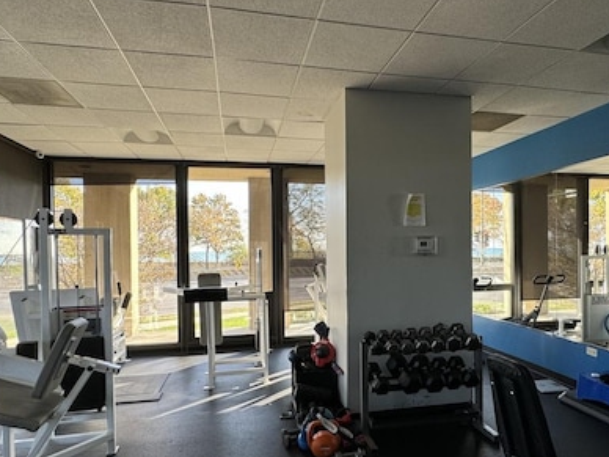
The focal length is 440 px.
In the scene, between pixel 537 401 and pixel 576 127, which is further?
pixel 576 127

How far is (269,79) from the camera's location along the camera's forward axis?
334cm

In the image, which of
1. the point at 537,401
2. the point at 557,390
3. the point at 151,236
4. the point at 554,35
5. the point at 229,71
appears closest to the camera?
the point at 537,401

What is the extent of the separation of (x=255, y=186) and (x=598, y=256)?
4.22 meters

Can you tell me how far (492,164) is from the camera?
18.5 ft

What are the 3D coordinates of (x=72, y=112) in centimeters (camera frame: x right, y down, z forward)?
(-207, -103, 419)

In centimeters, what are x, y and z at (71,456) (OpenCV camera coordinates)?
(-153, 151, 293)

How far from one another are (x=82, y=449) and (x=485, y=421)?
297 cm

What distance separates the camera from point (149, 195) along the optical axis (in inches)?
238

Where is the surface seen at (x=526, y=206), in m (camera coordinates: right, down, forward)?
(2.62, -0.25, 5.06)

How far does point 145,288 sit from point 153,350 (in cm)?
86

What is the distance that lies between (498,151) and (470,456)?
390cm

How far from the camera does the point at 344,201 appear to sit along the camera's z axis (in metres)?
3.50

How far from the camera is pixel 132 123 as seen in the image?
176 inches

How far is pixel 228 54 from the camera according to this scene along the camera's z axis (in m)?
2.94

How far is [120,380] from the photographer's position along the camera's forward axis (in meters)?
4.78

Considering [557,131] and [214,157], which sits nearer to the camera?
[557,131]

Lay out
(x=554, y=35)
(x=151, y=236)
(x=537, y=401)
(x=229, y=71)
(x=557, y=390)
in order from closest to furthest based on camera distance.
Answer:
(x=537, y=401) → (x=554, y=35) → (x=229, y=71) → (x=557, y=390) → (x=151, y=236)

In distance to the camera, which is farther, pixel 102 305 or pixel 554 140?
pixel 554 140

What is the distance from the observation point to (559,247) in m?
4.74

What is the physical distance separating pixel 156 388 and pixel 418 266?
114 inches

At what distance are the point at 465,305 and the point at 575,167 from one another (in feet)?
6.23

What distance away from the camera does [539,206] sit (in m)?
4.90
